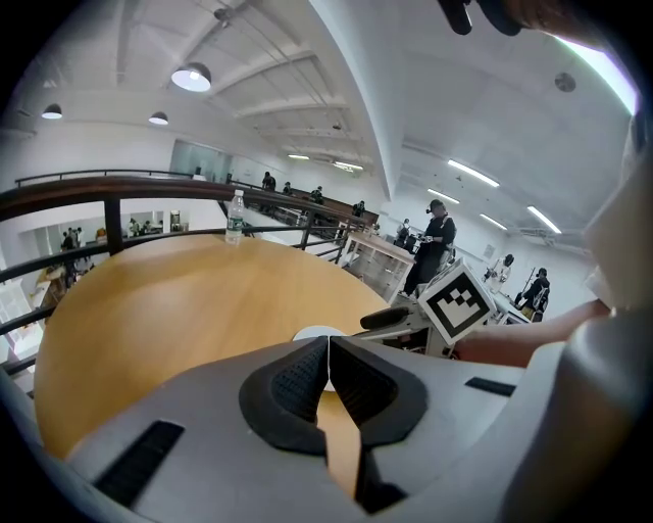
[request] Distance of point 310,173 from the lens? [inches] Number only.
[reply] 230.1
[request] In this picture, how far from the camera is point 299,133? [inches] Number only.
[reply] 181.7
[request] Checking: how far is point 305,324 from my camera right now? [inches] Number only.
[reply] 14.1
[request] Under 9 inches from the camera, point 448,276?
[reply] Yes
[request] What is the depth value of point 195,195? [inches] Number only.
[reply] 19.6
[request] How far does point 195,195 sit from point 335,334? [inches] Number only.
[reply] 29.1
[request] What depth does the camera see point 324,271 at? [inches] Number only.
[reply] 26.9
